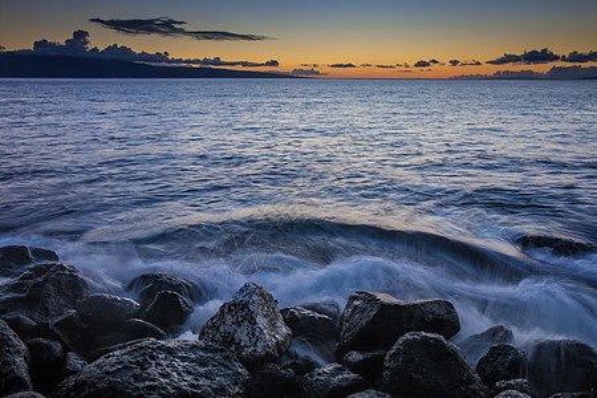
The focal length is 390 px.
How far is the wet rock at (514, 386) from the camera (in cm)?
392.2
